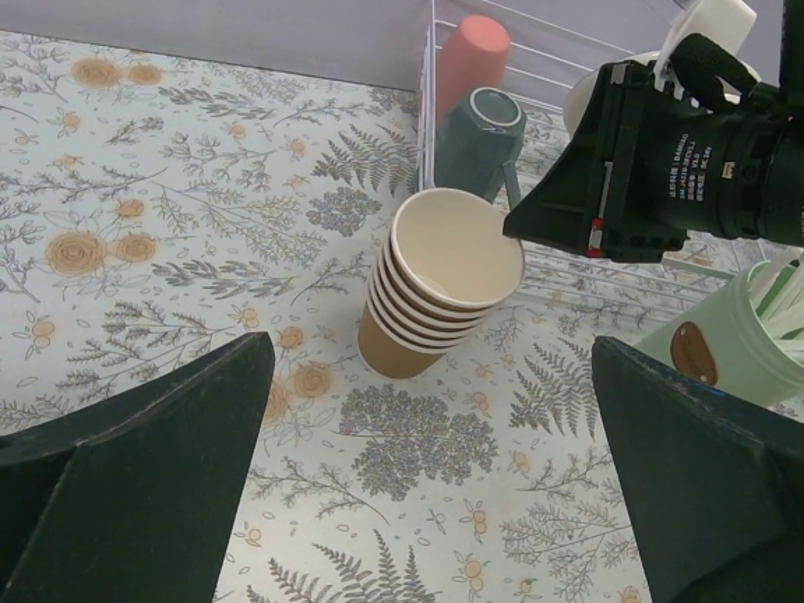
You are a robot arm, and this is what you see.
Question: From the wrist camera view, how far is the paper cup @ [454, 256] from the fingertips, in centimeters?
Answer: 21.6 centimeters

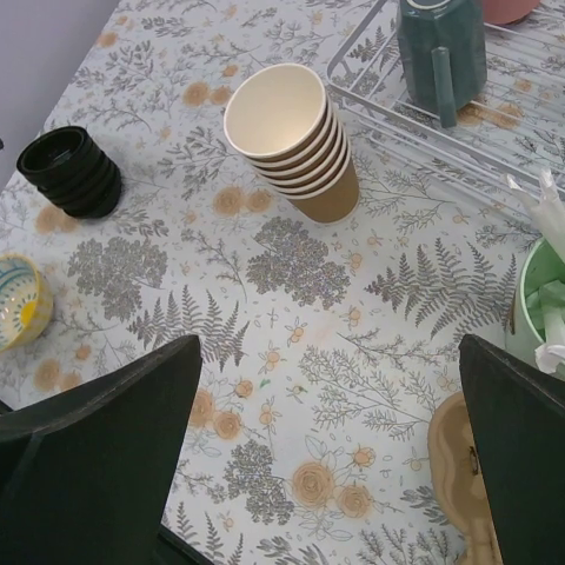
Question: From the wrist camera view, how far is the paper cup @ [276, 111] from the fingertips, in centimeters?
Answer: 29.0 centimeters

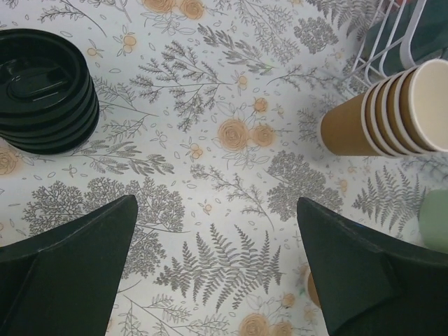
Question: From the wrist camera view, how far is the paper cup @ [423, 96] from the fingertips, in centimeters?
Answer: 22.7 centimeters

